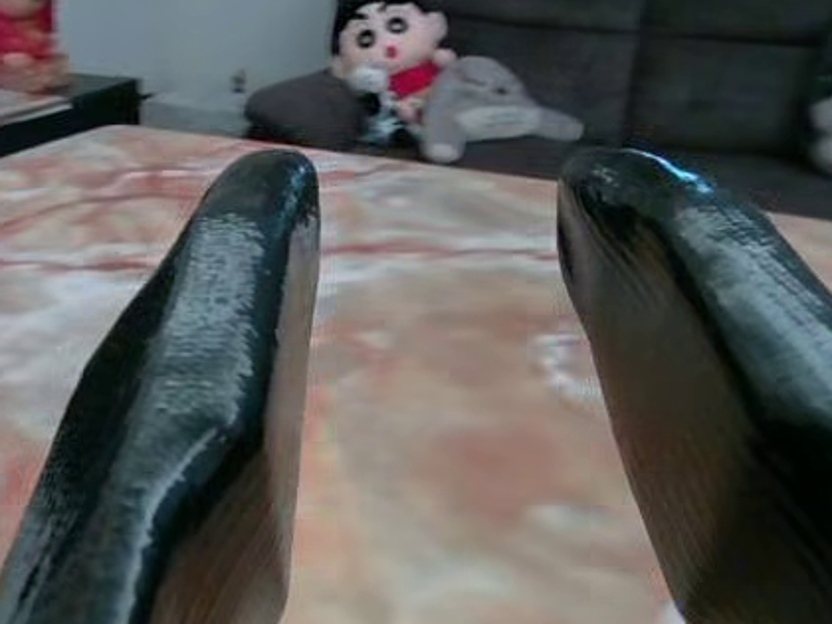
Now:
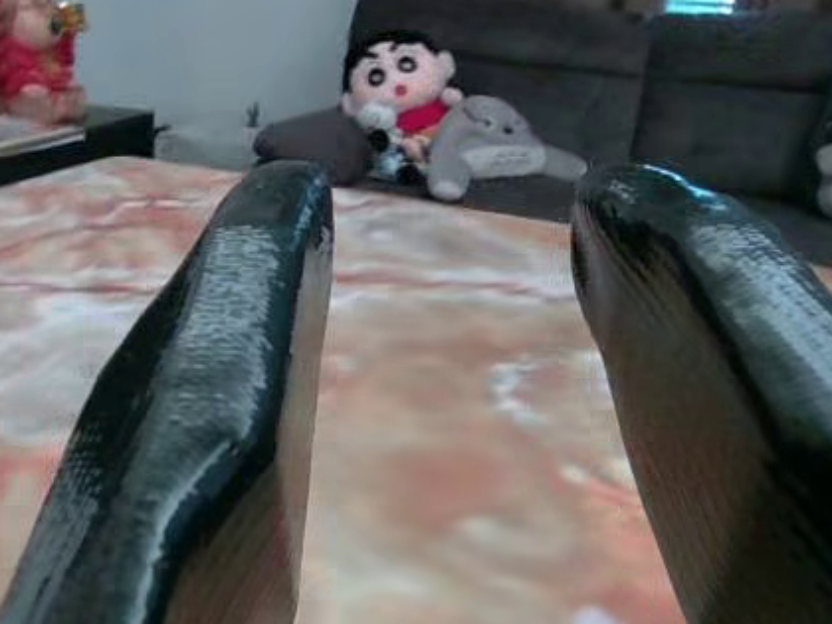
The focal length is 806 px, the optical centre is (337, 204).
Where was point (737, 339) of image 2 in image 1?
on the gripper
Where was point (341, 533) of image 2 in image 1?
[402, 525]
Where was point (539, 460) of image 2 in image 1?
[598, 437]
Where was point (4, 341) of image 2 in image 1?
[16, 325]
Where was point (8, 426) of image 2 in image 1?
[30, 419]
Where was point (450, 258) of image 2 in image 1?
[475, 223]
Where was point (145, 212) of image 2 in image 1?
[150, 183]
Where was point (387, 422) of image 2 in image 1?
[432, 402]
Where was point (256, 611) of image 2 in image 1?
on the gripper
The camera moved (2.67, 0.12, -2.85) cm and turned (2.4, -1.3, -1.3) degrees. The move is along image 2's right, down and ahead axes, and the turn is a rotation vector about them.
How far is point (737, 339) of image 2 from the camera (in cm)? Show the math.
Same point in image 1: it moves with the camera, so can't triangulate
Estimated depth ≈ 6.3 cm
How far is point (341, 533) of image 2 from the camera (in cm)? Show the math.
Same point in image 1: (402, 525)
Lens distortion: small
With the camera's turn undone = (402, 525) rotated by (-2.4, 1.3, 1.3) degrees = (414, 567)
Disparity in x = 414 - 341 = 73 px
Pixels from centre = 414 - 337 = 77 px
Depth = (focal length · move right - pixels from centre · move ahead) / disparity = (806 · 2.67 - 77 · (-2.85)) / 73 = (2152.02 - (-219.45)) / 73 = 2371.47 / 73 = 32.5 cm
